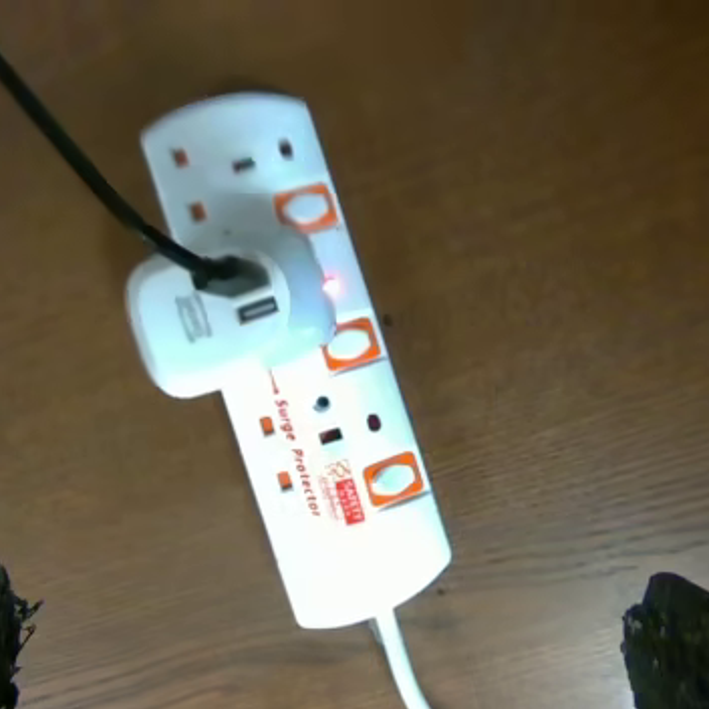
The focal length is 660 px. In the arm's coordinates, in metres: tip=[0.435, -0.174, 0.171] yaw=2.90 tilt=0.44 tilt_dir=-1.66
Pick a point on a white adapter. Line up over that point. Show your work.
White adapter: at (198, 325)
Where the gripper would land: (359, 454)
Gap right in the picture ≈ -0.054 m
Gap up in the picture ≈ 0.047 m
Picture right, in the arm's axes = (cos(yaw), sin(yaw)) = (cos(2.90), sin(2.90)) = (-0.971, 0.239)
Picture up, in the arm's axes = (-sin(yaw), cos(yaw)) = (-0.239, -0.971)
Move = gap right · picture right + gap up · picture up = -0.054 · (-0.971, 0.239) + 0.047 · (-0.239, -0.971) = (0.041, -0.059) m
Goal = tip + move = (0.435, -0.174) + (0.041, -0.059) = (0.476, -0.233) m
Distance to move = √(0.041² + (-0.059)²) = 0.072 m
Lined up already (within 0.02 m)? 0.072 ≥ 0.02, so no
